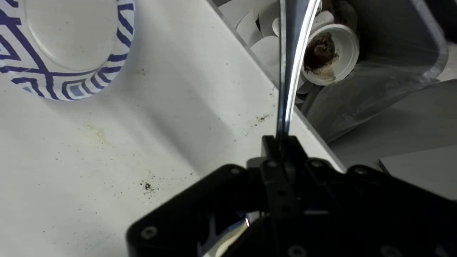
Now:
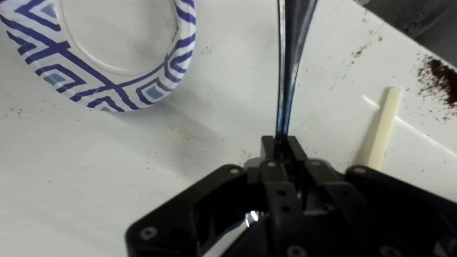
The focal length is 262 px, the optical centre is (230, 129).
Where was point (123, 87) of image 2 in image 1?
[53, 76]
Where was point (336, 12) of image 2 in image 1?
[251, 81]
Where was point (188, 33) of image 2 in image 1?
[121, 52]
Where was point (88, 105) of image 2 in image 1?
[12, 79]
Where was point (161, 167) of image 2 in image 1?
[69, 161]
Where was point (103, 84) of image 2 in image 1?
[37, 67]
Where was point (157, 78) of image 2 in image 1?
[84, 79]
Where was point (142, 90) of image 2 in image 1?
[68, 85]
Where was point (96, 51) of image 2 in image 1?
[44, 37]
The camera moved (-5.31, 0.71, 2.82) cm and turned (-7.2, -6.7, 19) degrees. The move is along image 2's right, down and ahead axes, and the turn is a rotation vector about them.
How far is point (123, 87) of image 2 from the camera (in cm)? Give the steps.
In image 1: (53, 76)
Lens distortion: small
With the camera's turn undone = (53, 76) rotated by (7.2, 6.7, -19) degrees = (79, 100)
Disparity in x = 79 - 123 = -44 px
Pixels from centre = 79 - 230 = -151 px
Depth = (focal length * move right - pixels from centre * move ahead) / disparity = (262 * (-5.31) - (-151) * 2.82) / (-44) = (-1391.22 - (-425.82)) / (-44) = -965.4 / (-44) = 21.9 cm
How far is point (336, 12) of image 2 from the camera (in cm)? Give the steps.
In image 1: (251, 81)
Lens distortion: small
With the camera's turn undone = (251, 81) rotated by (7.2, 6.7, -19) degrees = (260, 36)
Disparity in x = 260 - 336 = -76 px
Pixels from centre = 260 - 230 = 30 px
Depth = (focal length * move right - pixels from centre * move ahead) / disparity = (262 * (-5.31) - 30 * 2.82) / (-76) = (-1391.22 - 84.6) / (-76) = -1475.82 / (-76) = 19.4 cm
